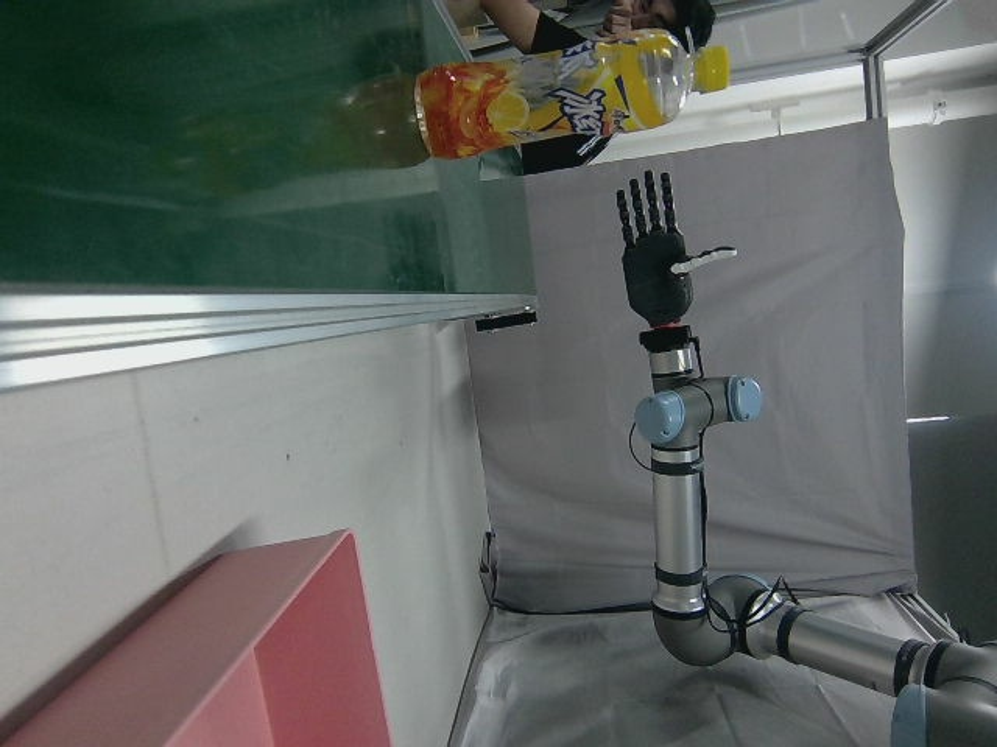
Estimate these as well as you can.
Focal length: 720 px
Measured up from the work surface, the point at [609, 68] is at 13.9 centimeters.
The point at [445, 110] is 2.0 centimeters above the work surface.
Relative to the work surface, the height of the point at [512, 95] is 6.9 centimeters.
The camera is 11.1 centimeters above the work surface.
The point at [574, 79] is 11.4 centimeters above the work surface.
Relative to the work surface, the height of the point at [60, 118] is 0.0 centimeters.
